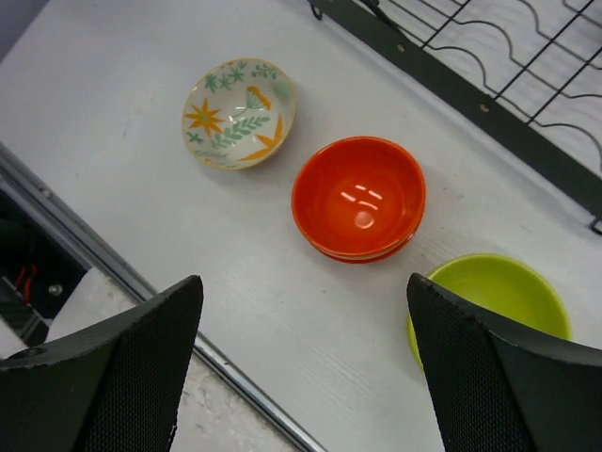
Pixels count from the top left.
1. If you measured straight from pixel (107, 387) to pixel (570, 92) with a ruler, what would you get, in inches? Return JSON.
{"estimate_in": 16.1}
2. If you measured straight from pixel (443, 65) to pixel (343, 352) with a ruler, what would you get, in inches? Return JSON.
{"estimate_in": 10.6}
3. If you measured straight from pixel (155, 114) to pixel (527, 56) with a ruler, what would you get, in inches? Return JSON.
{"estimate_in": 16.2}
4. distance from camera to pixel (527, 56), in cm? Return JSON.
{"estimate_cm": 34.5}
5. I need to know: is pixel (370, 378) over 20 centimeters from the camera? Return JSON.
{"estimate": true}
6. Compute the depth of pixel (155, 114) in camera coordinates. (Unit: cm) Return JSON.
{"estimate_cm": 45.5}
